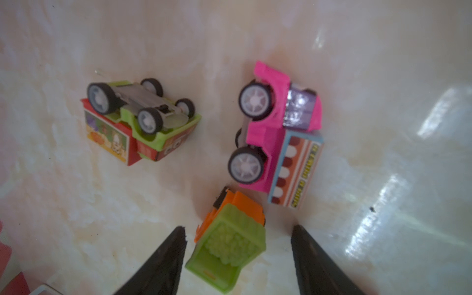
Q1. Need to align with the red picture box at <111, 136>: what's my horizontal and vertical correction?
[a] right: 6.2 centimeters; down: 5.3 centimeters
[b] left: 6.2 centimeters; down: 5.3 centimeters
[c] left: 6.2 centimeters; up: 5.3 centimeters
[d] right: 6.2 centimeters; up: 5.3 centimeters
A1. c

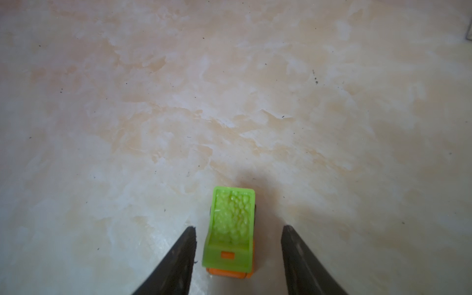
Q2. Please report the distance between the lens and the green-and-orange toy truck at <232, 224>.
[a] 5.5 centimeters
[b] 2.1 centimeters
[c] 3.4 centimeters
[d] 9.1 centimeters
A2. d

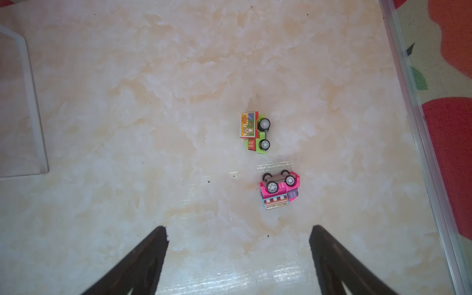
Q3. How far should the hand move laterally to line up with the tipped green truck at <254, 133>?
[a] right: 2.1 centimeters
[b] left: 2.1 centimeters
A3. a

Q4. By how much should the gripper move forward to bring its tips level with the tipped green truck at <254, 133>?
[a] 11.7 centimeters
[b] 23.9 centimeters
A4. a

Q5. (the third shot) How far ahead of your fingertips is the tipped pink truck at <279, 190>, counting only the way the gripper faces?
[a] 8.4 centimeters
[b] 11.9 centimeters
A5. a

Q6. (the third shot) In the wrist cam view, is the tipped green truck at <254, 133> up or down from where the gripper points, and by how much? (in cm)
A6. Up: 0.6 centimeters.

